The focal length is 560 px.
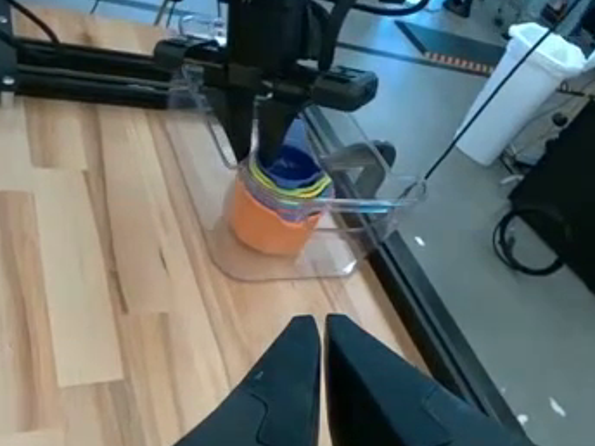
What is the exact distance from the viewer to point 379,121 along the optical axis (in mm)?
2785

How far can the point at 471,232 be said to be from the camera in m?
2.37

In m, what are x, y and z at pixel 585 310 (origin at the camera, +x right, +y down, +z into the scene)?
(1.150, 0.350, 2.276)

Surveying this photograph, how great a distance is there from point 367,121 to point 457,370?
2.35 metres

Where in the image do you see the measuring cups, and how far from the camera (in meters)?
[281,201], 0.436 meters

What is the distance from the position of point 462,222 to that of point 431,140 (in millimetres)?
608

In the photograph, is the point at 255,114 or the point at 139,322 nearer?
the point at 139,322

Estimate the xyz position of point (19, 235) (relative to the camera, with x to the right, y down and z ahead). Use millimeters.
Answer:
(-208, 10, 411)

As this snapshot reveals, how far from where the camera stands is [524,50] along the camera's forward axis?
100.42 inches

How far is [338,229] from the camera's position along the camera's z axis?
1.534 feet

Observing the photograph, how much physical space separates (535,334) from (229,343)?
187.9 cm

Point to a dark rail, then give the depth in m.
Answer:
[70, 54], 0.568 m

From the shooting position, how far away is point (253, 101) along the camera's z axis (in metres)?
0.47

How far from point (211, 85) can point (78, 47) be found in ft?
0.70

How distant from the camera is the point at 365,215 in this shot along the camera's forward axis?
46.2 cm

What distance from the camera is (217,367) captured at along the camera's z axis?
15.73 inches

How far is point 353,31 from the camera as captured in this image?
3.53 m

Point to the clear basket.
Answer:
(372, 210)

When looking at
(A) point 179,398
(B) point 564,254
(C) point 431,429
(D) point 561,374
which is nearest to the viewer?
(C) point 431,429

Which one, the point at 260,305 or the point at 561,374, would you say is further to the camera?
the point at 561,374
